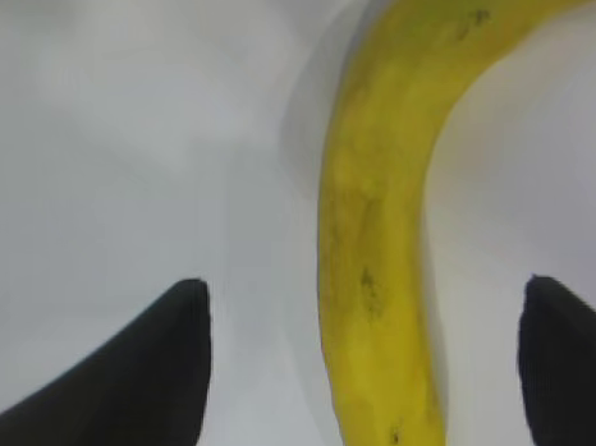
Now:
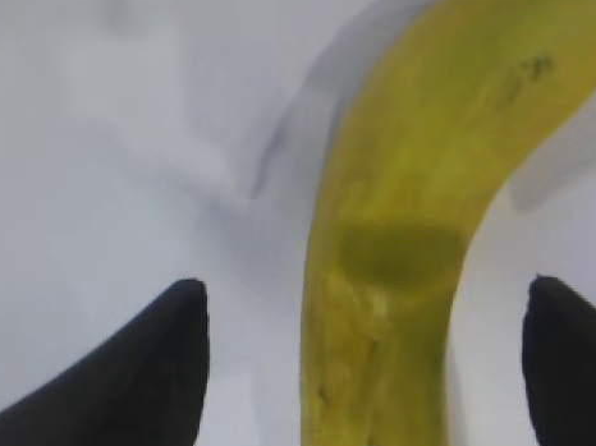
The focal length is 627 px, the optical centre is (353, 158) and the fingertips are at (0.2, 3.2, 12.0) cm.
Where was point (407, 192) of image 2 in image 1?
[393, 97]
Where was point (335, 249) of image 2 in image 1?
[343, 133]
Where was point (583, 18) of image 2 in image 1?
out of view
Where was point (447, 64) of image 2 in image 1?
[419, 13]
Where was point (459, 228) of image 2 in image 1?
[429, 124]
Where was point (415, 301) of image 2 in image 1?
[398, 171]
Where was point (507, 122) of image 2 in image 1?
[459, 52]
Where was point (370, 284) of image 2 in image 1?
[367, 157]
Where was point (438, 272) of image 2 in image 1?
[414, 152]
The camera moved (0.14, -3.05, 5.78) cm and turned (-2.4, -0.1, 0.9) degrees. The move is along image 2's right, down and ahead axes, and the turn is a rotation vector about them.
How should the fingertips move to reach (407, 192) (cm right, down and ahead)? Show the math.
Same point in image 1: (393, 97)
Lens distortion: small
Corrected for the turn = (393, 97) rotated by (2.4, 0.1, -0.9) degrees = (393, 70)
Parallax in y = 70 − 192 = -122 px
Pixels from centre = 70 − 158 = -88 px
Depth = (focal length × move down − pixels from centre × move ahead) / parallax = (627 × (-3.05) − (-88) × 5.78) / (-122) = (-1912.35 − (-508.64)) / (-122) = -1403.71 / (-122) = 11.5 cm
Right of the camera = (x − centre x) × depth / focal length = (407 − 353) × 11.5 / 627 = 1.0 cm
Down from the camera = (y − centre y) × depth / focal length = (192 − 158) × 11.5 / 627 = 0.6 cm
Offset = (right, down, depth) − fingertips = (1.0, 0.6, 11.5) − (0.2, 3.2, 12.0) = (0.8, -2.6, -0.5) cm
Between the fingers? no
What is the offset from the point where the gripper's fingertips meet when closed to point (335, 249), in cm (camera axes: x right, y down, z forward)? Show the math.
Same point in image 1: (343, 133)
Lens distortion: small
Corrected for the turn = (343, 133) rotated by (2.4, 0.1, -0.9) degrees = (343, 107)
Parallax in y = 107 − 249 = -142 px
Pixels from centre = 107 − 158 = -51 px
Depth = (focal length × move down − pixels from centre × move ahead) / parallax = (627 × (-3.05) − (-51) × 5.78) / (-142) = (-1912.35 − (-294.78)) / (-142) = -1617.57 / (-142) = 11.4 cm
Right of the camera = (x − centre x) × depth / focal length = (335 − 353) × 11.4 / 627 = -0.3 cm
Down from the camera = (y − centre y) × depth / focal length = (249 − 158) × 11.4 / 627 = 1.7 cm
Offset = (right, down, depth) − fingertips = (-0.3, 1.7, 11.4) − (0.2, 3.2, 12.0) = (-0.5, -1.5, -0.6) cm
Between the fingers? maybe
